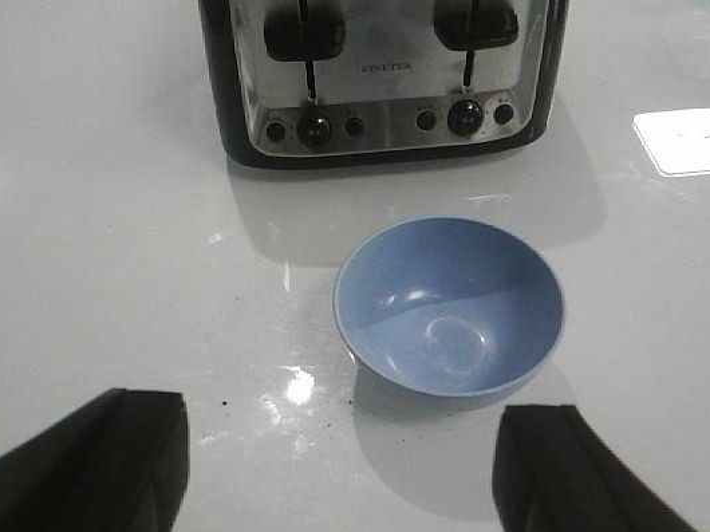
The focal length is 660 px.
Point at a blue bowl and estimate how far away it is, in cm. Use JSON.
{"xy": [448, 304], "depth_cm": 44.0}
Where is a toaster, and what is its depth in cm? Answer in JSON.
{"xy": [322, 83], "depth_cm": 48.1}
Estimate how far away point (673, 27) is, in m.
0.67
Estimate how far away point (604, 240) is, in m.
0.49
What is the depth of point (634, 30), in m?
0.66
